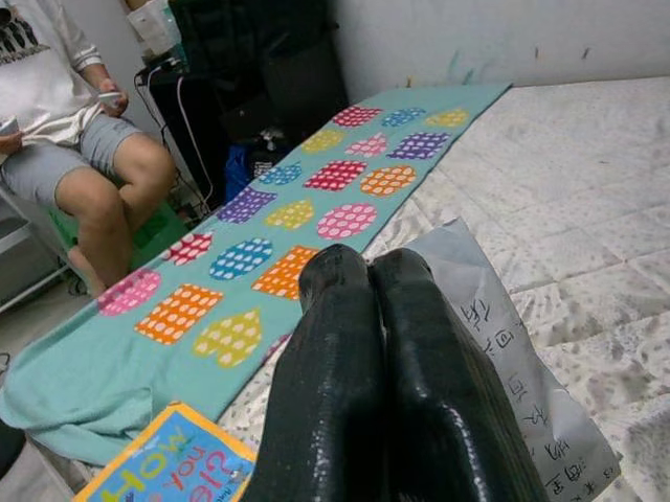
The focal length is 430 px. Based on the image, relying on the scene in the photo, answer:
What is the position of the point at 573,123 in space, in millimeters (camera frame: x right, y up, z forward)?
(534, 281, 930)

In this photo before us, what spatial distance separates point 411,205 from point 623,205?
0.36 metres

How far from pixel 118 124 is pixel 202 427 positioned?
3.331 ft

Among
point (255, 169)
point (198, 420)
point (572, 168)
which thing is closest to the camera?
point (198, 420)

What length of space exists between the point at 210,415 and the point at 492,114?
0.97 m

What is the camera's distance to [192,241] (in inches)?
39.34

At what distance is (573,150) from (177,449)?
873mm

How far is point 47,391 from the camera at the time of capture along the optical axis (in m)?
0.71

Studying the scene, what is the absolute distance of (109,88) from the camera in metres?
1.23

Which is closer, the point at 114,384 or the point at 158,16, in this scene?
the point at 114,384

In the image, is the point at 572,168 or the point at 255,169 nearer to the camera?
the point at 572,168

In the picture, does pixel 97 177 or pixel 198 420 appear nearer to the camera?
pixel 198 420

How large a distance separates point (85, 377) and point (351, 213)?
1.863 feet

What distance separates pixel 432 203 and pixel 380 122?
0.49m

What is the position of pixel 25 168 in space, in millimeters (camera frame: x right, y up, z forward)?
(-805, 216, 1115)

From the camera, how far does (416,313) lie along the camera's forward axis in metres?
0.07

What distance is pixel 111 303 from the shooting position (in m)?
0.88

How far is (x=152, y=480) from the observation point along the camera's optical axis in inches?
19.91

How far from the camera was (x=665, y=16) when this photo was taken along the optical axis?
955mm

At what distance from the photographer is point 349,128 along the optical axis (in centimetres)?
127.0

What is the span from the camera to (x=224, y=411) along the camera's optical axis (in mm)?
573

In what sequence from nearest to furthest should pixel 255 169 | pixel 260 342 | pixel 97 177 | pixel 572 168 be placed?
pixel 260 342 < pixel 572 168 < pixel 97 177 < pixel 255 169

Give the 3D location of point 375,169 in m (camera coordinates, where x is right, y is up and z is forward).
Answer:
(0.104, 0.194, 1.021)
